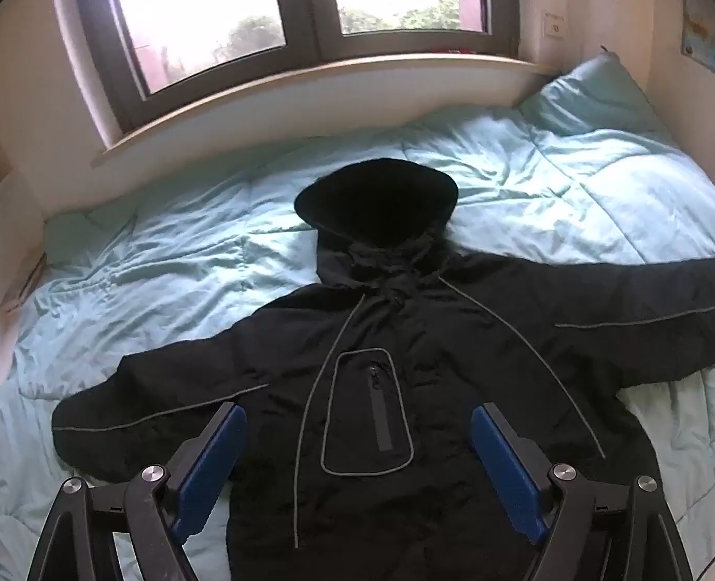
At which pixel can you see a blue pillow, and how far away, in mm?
(596, 98), 536 mm

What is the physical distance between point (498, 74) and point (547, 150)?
0.844 ft

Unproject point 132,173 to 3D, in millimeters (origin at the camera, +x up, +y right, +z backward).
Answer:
(380, -694, -771)

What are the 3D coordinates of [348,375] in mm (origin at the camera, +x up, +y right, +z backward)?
(-105, -11, -389)

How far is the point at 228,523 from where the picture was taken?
26.0cm

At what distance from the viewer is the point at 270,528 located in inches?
10.21

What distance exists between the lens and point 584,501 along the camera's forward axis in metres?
0.051

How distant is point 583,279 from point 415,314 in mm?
286

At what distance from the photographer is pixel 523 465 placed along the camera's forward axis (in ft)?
0.230

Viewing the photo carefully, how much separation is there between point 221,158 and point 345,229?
0.534m

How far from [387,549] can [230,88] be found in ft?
3.343

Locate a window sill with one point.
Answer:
(317,69)

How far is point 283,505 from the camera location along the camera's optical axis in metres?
0.284

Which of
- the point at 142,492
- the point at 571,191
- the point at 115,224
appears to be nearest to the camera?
the point at 142,492

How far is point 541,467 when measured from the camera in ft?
0.223

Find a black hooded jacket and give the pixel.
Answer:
[420, 358]

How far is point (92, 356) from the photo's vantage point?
0.500m

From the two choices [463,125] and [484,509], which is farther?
[463,125]

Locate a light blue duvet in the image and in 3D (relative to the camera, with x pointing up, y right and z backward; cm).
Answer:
[171, 259], at (7.4, -40.2, -61.3)

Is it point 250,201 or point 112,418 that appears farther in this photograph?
point 250,201

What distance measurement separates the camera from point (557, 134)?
67.0cm
